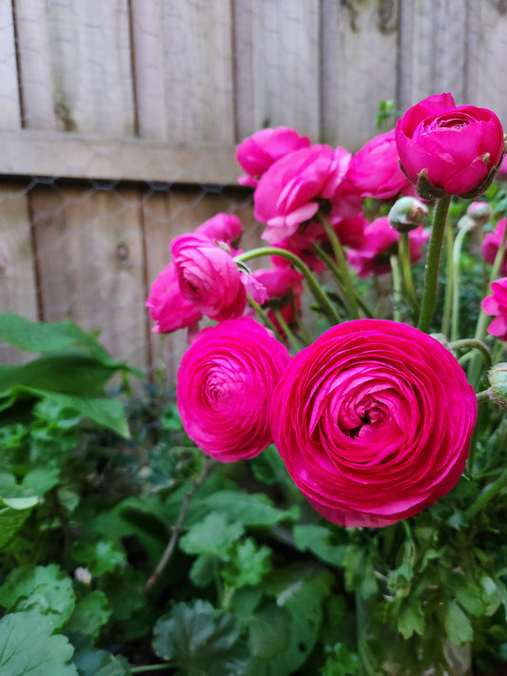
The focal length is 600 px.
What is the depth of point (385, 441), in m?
0.248
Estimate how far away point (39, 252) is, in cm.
61.5
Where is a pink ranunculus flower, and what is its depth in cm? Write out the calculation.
Location: (373, 422)
Opposite edges: (344, 525), (401, 323)
Span in pixels = √((401 − 344)² + (525 − 323)²) = 210 px
True span ≈ 8.7 cm
Distance from the camera = focal length × true span ÷ span in pixels = 600 × 8.7 ÷ 210 = 24.9 cm
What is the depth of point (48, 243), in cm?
61.9
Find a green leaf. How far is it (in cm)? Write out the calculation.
Location: (211, 536)
Opposite edges: (180, 546), (243, 527)
Span in pixels = √((243 − 180)² + (546 − 527)²) = 66 px
True span ≈ 4.6 cm
Distance from the camera = focal length × true span ÷ span in pixels = 600 × 4.6 ÷ 66 = 41.8 cm
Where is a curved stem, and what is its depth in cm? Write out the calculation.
Location: (434, 263)
Opposite edges: (424, 331), (444, 195)
Span in pixels = √((444 − 424)² + (331 − 195)²) = 137 px
True span ≈ 6.4 cm
Distance from the camera = focal length × true span ÷ span in pixels = 600 × 6.4 ÷ 137 = 28.0 cm
